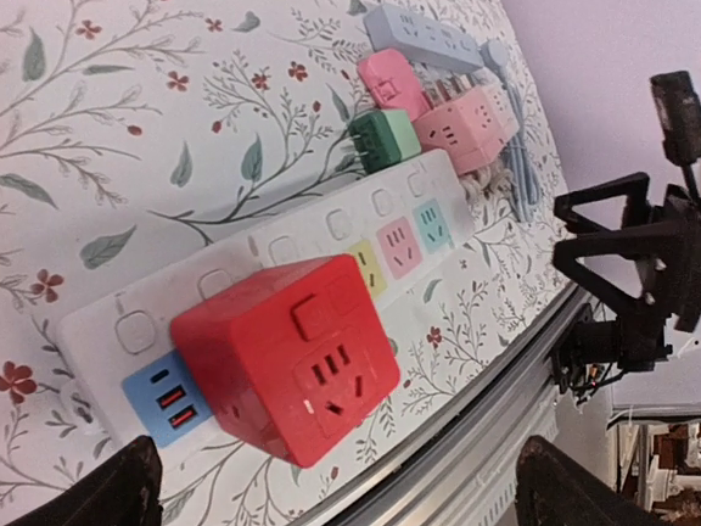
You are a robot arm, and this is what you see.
<question>Identify the one closer to the camera: point 230,402 or point 646,48.</question>
<answer>point 230,402</answer>
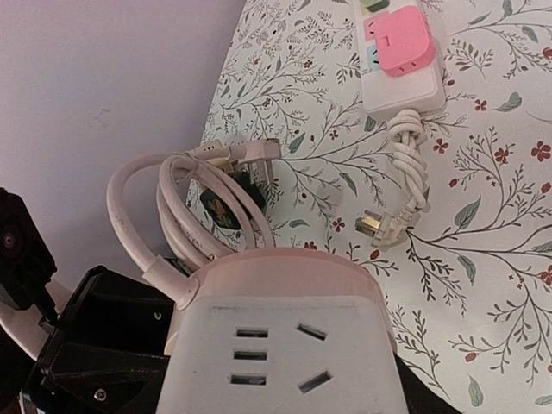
<question>Identify the one closer to the camera: point 284,219 or point 348,174.</question>
<answer>point 348,174</answer>
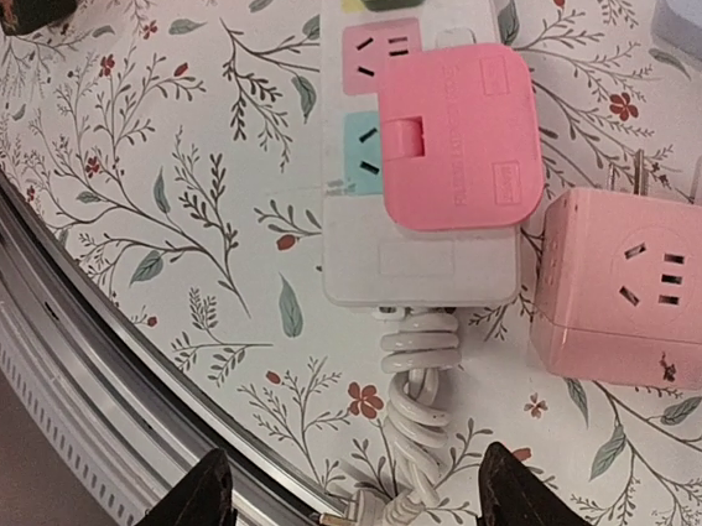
<question>Identify the one closer to the camera: point 445,483 or point 141,423.</question>
<answer>point 445,483</answer>
